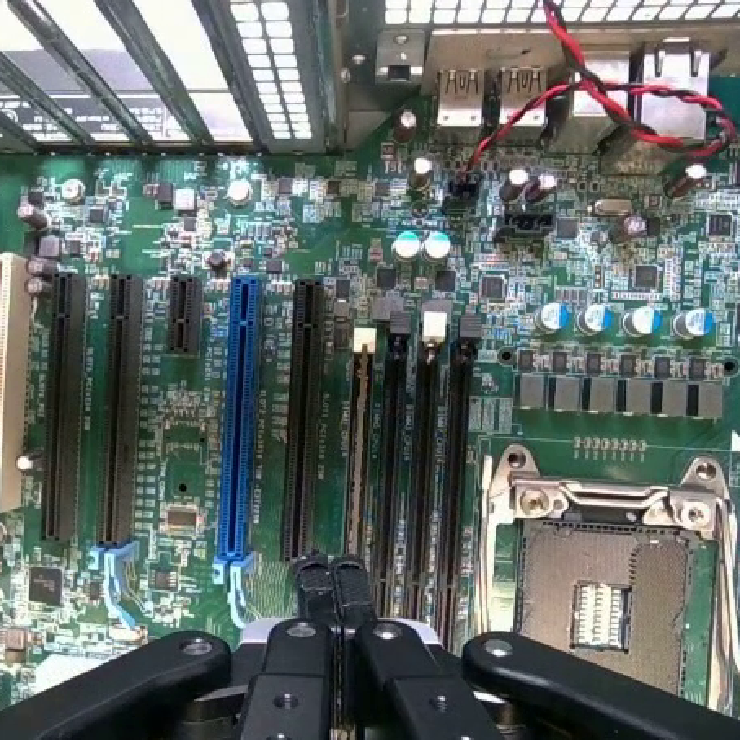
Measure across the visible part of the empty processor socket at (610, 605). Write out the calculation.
True span ≈ 4.8 cm
Endpoints: (521, 598), (682, 612)
Span in the image = √((682 − 521)² + (612 − 598)²) = 162 px
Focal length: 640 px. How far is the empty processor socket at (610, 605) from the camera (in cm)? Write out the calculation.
Distance = focal length × true span ÷ span in the image = 640 × 4.8 ÷ 162 = 19.0 cm
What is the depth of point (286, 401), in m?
0.211
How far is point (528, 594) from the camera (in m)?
0.199
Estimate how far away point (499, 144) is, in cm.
20.1
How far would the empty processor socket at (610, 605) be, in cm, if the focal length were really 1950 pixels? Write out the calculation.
Distance = focal length × true span ÷ span in the image = 1950 × 4.8 ÷ 162 = 57.8 cm
